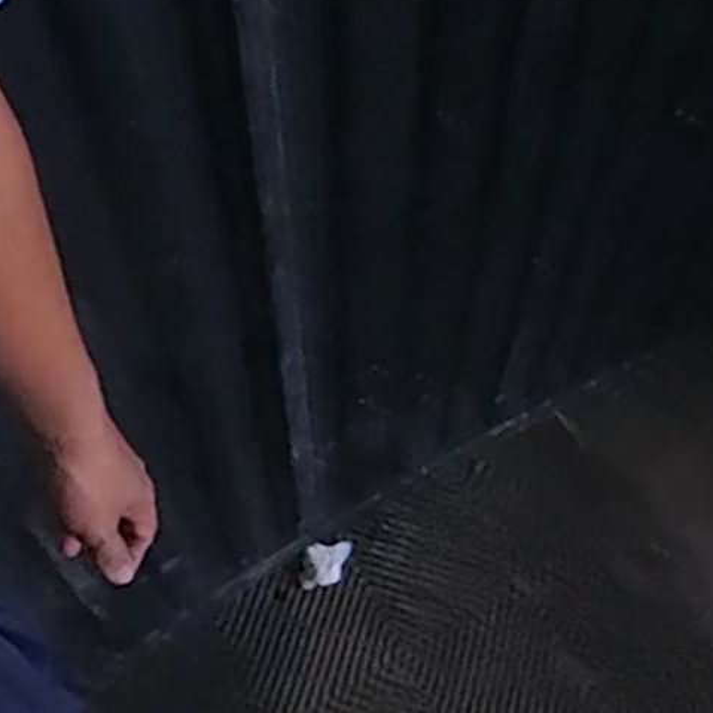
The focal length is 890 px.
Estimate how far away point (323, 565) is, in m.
1.276
